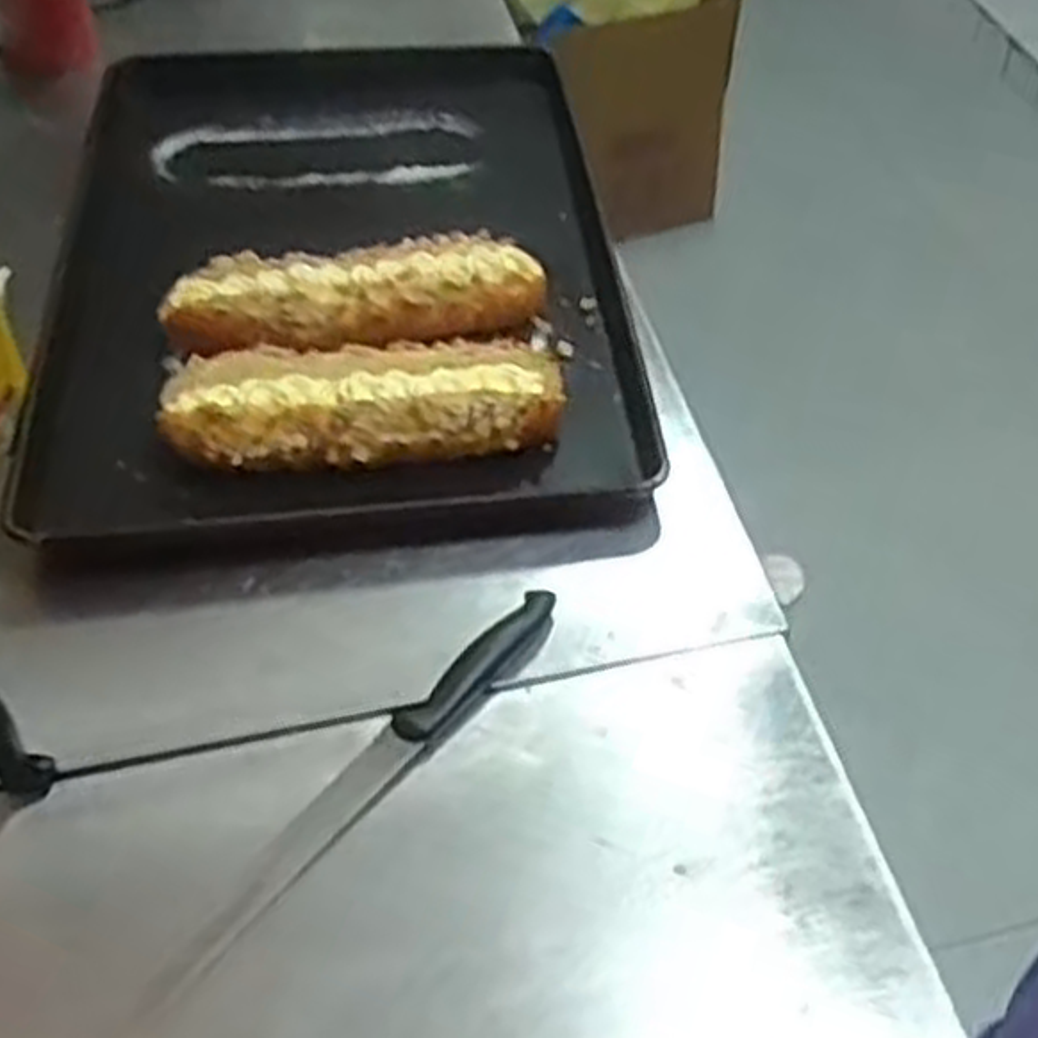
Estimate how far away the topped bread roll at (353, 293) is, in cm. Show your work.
Endpoints: (158, 310), (547, 280)
Physical span ≈ 30.2 cm
Span in pixels = √((547 − 158)² + (310 − 280)²) = 390 px
Focal length ≈ 1320 px
Depth = focal length × physical span ÷ span in pixels = 1320 × 30.2 ÷ 390 = 102.2 cm
